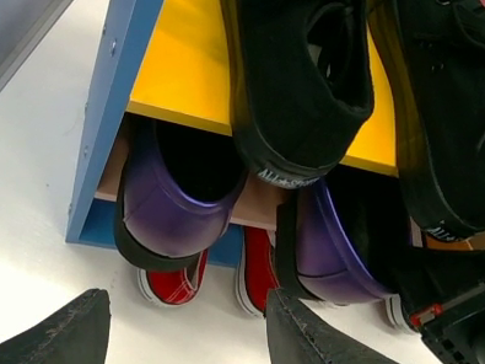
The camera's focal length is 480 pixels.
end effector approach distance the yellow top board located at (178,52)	19 centimeters.
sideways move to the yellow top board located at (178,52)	Left 1 centimeter.
